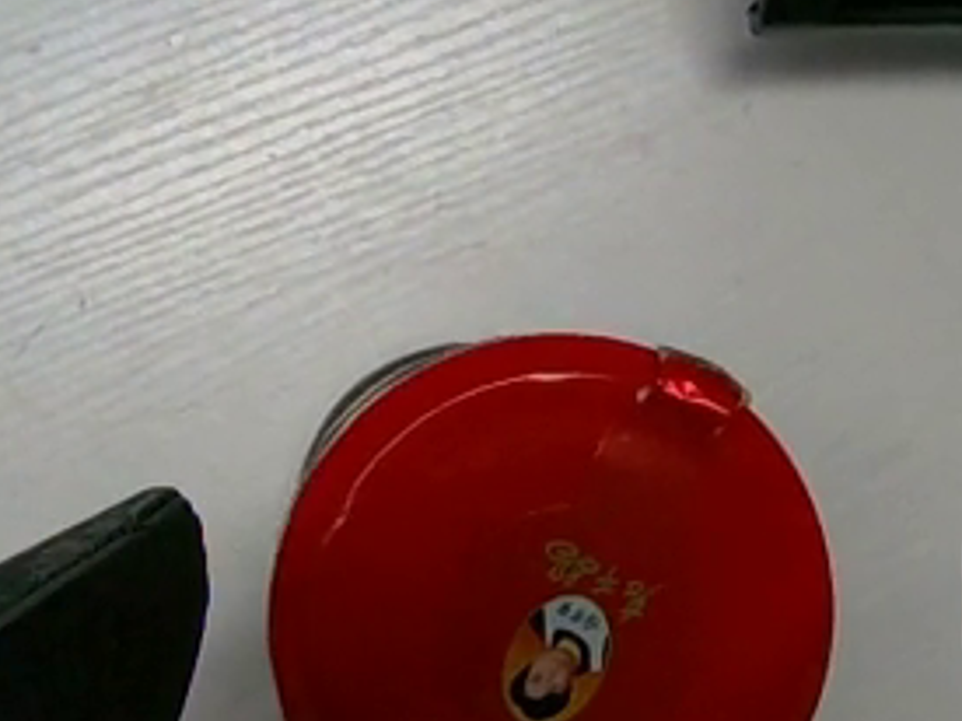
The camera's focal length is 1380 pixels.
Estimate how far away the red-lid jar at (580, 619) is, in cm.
15.8
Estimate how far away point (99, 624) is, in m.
0.121
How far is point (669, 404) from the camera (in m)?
0.155
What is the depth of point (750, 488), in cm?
15.8
